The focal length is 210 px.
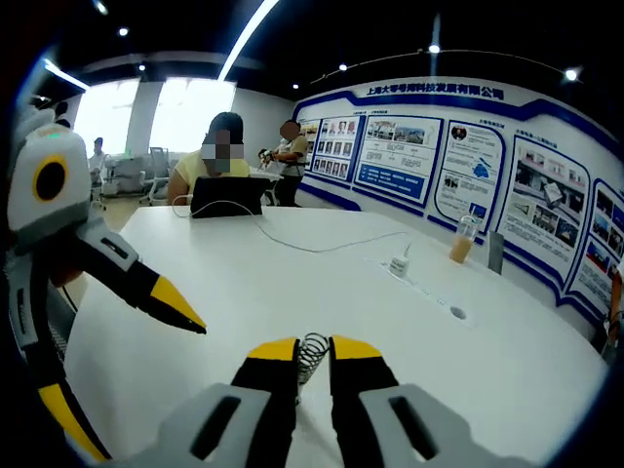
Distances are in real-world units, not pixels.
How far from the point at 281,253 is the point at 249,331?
0.729 ft

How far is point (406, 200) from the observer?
2204 mm

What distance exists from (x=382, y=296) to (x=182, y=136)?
14.904 feet

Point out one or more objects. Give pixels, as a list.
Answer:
- spring [312, 360]

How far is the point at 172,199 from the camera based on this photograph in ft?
2.328

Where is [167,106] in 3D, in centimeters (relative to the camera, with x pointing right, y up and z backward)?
(-297.1, 269.7, -261.7)

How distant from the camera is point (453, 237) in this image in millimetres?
1748

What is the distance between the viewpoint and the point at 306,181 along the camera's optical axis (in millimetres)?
3912

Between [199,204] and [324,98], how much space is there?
12.614 ft

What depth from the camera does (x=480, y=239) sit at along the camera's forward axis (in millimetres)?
1499

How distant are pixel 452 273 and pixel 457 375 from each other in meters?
0.416

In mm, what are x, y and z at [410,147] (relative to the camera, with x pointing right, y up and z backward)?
(1126, 1102, -2051)

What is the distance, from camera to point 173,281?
245 mm

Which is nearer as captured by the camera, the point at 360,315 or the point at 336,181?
the point at 360,315

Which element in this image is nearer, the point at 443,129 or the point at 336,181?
the point at 443,129

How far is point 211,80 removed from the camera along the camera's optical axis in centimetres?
285.3

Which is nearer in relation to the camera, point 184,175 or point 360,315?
point 360,315

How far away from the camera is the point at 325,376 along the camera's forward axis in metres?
0.173
